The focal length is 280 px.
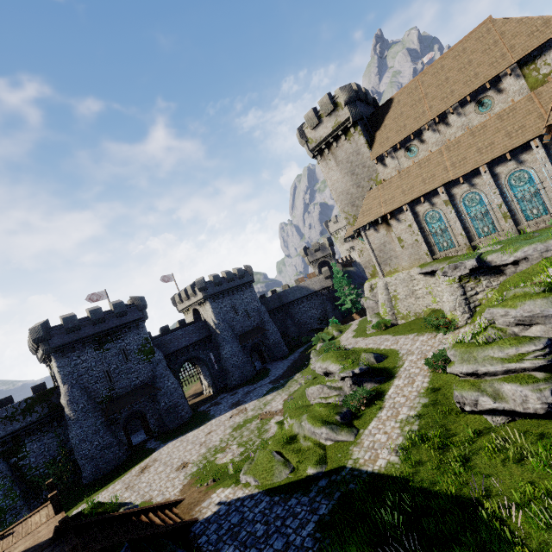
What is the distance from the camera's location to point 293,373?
35531 millimetres

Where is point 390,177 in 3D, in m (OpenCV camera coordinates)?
(11.77, -10.17, 28.42)

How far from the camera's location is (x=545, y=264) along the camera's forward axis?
15.7m

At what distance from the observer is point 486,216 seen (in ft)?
71.1

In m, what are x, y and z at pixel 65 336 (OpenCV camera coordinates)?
(-23.09, 6.69, 30.34)

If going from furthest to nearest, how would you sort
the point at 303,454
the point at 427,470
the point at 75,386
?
the point at 75,386
the point at 303,454
the point at 427,470

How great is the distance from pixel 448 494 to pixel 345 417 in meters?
6.41

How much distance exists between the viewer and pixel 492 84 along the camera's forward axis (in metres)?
21.8

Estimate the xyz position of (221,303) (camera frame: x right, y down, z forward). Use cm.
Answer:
(-892, 443, 4497)

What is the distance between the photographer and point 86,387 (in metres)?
30.5

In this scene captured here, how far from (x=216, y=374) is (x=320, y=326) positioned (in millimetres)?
21268

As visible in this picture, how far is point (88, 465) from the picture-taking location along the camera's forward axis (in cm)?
2811

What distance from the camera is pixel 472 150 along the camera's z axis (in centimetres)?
2156

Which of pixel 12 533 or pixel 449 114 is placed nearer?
pixel 12 533

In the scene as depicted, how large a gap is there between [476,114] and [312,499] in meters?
29.4

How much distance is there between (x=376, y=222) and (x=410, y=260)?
4819mm

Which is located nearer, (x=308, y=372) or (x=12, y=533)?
(x=12, y=533)

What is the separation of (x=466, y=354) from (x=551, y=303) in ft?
11.5

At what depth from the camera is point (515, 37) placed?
20.9 meters

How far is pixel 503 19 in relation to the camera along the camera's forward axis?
872 inches

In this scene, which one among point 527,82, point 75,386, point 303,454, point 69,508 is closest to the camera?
point 303,454

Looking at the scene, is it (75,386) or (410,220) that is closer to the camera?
(410,220)

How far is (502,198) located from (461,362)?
15679mm
